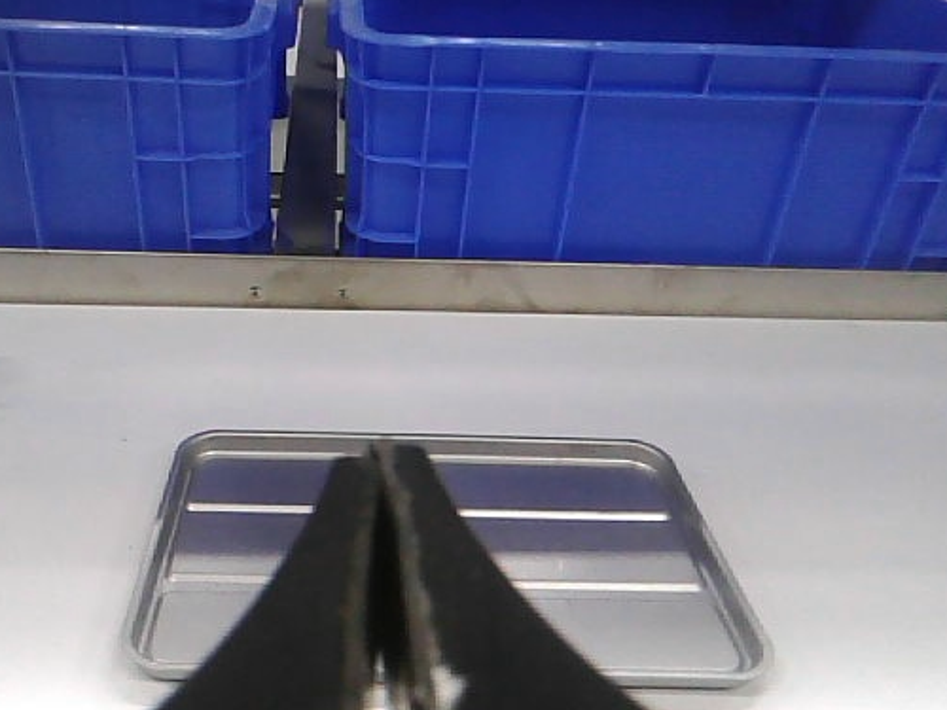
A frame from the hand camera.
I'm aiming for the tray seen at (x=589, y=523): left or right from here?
Right.
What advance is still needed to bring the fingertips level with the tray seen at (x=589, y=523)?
252 mm.
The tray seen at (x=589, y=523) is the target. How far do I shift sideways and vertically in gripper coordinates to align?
Right 96 mm / down 182 mm.
